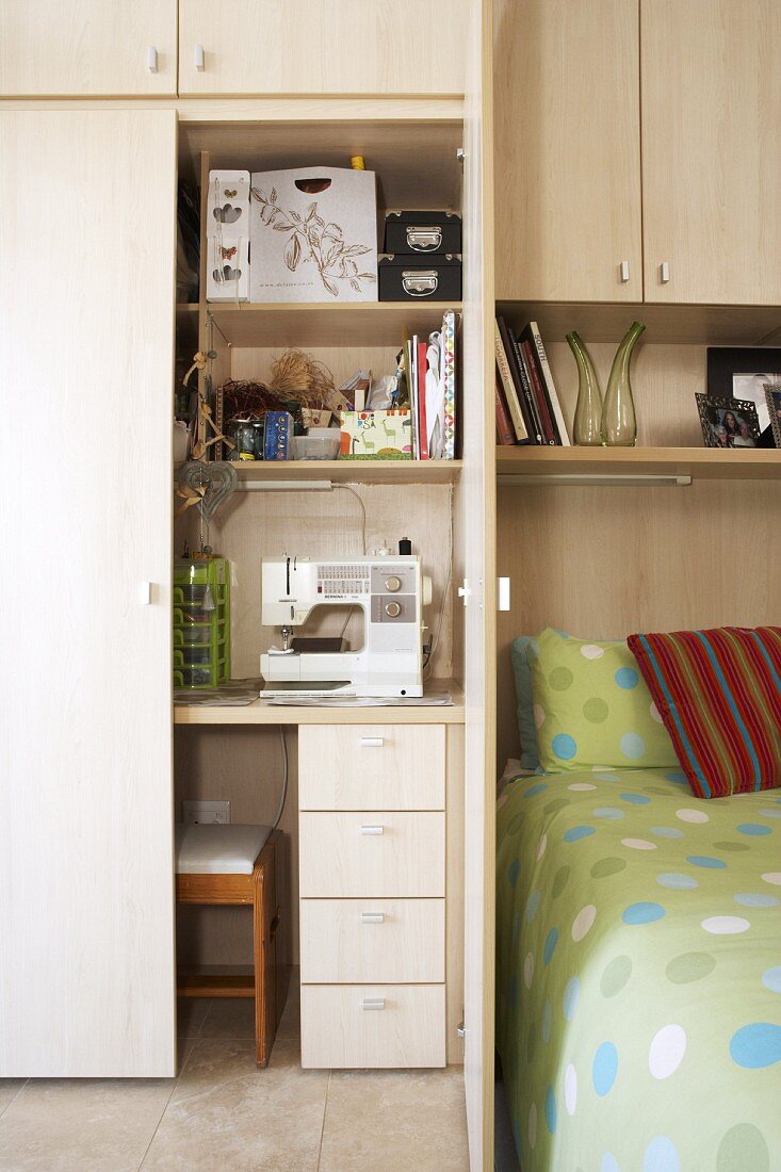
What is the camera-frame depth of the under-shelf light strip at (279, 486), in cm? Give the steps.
Edge pixels: (237, 486), (333, 486)
Actual span parallel to the image plane ≈ 25.7 cm
Span in pixels = 333 − 237 = 96 px
Focal length ≈ 870 px
Depth = focal length × actual span / span in pixels = 870 × 25.7 / 96 = 232.9 cm
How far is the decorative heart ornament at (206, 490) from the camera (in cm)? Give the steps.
Edge pixels: (173, 483), (238, 483)
Actual span parallel to the image plane ≈ 15.6 cm
Span in pixels = 238 − 173 = 65 px
Depth = focal length × actual span / span in pixels = 870 × 15.6 / 65 = 208.8 cm
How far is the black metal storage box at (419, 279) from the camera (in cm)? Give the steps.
Edge pixels: (377, 278), (462, 278)
Actual span parallel to the image plane ≈ 20.9 cm
Span in pixels = 462 − 377 = 85 px
Depth = focal length × actual span / span in pixels = 870 × 20.9 / 85 = 213.9 cm
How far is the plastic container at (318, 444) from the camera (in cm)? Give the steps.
Edge pixels: (291, 444), (340, 444)
Actual span parallel to the image plane ≈ 12.1 cm
Span in pixels = 340 − 291 = 49 px
Depth = focal length × actual span / span in pixels = 870 × 12.1 / 49 = 214.8 cm
